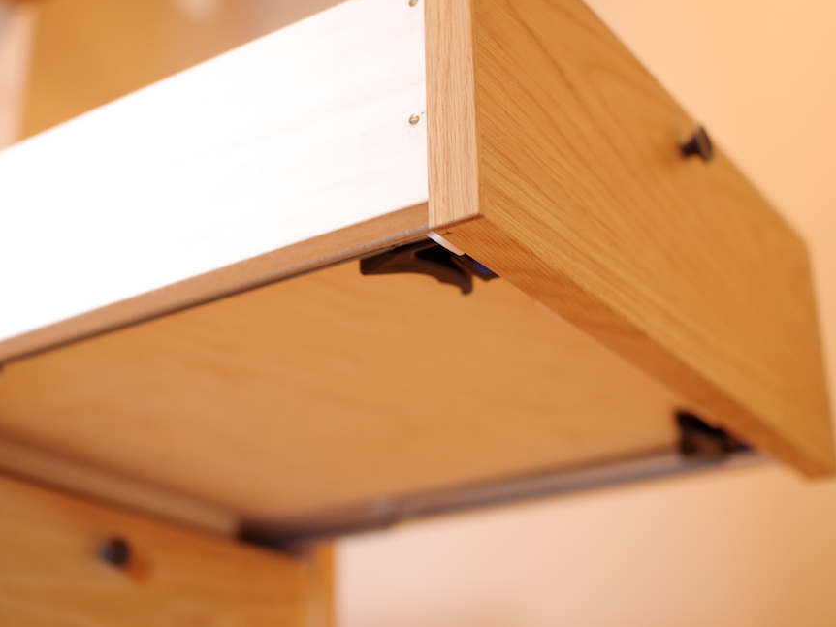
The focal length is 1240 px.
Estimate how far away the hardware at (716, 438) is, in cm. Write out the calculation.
Opposite edges: (675, 414), (749, 450)
Physical size ~ 4.6 cm
Size in pixels = sqrt((749 - 675)**2 + (450 - 414)**2) = 82 px
Distance = focal length * physical size / size in pixels = 1240 * 4.6 / 82 = 69.6 cm
